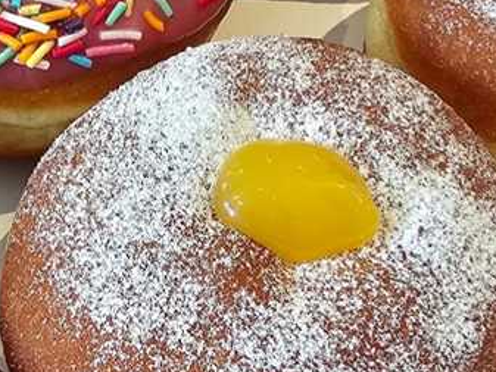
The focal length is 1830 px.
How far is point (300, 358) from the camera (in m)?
0.290
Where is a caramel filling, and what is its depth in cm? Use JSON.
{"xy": [295, 200], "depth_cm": 30.1}
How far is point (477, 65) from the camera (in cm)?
33.1
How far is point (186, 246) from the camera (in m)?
0.300
